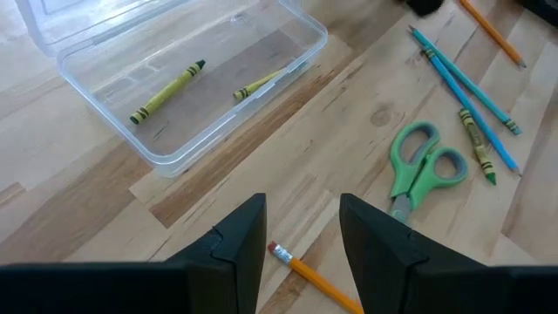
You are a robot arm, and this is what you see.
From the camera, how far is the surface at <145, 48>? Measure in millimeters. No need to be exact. 271
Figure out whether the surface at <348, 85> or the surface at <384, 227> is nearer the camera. surface at <384, 227>
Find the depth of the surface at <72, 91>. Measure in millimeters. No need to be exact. 236
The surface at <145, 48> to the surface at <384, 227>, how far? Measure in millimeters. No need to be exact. 282
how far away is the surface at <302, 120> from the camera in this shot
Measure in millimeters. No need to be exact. 273
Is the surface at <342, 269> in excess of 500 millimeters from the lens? no
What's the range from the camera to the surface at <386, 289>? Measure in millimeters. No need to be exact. 70
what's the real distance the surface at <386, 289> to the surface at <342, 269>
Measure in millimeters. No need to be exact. 161
